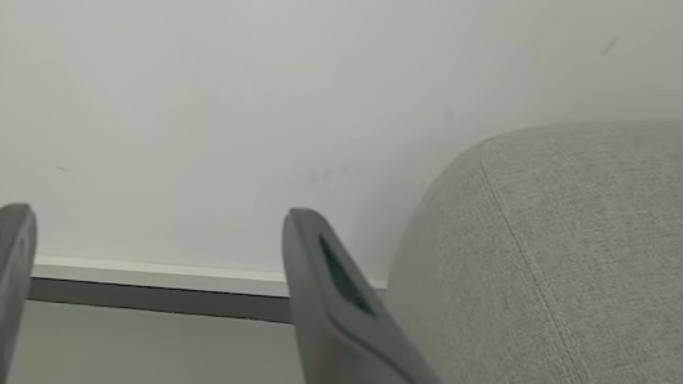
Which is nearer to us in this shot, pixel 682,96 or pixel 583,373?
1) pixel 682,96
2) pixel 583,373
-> 2
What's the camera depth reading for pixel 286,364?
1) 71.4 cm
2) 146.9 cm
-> 1
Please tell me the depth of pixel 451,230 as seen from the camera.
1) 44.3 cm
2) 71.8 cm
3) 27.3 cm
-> 1
